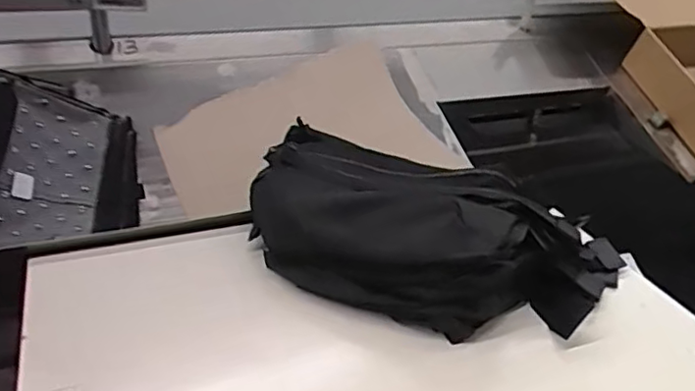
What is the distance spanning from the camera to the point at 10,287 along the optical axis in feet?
1.935

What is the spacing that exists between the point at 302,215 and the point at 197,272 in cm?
10.6

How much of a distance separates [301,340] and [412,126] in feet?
1.545

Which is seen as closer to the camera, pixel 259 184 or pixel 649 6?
pixel 259 184

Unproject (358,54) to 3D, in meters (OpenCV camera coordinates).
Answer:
(0.018, -0.222, 0.999)

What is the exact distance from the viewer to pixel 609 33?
3.765ft

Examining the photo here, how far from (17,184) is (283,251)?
0.310m

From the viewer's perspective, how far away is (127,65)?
892mm

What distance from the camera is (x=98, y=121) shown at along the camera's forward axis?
75.8 cm

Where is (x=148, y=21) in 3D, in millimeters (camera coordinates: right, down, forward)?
(-282, -247, 901)

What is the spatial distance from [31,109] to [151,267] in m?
0.284

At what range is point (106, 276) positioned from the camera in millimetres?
558

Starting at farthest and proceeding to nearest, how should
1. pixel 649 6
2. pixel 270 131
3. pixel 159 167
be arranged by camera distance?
pixel 649 6, pixel 270 131, pixel 159 167

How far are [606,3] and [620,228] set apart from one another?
22.07 inches

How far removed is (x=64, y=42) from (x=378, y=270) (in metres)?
0.623

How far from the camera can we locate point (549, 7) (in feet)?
4.017

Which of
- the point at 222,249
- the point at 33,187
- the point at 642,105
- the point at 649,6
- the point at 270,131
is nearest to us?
the point at 222,249

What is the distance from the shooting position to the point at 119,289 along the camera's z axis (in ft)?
1.805

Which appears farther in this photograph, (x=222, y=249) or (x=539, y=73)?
(x=539, y=73)

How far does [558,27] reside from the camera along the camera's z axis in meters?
1.209

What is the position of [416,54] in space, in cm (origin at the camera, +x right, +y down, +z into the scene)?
(11.9, -24.2, 109.1)

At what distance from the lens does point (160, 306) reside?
1.791 feet

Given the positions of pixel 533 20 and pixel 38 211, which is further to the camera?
pixel 533 20
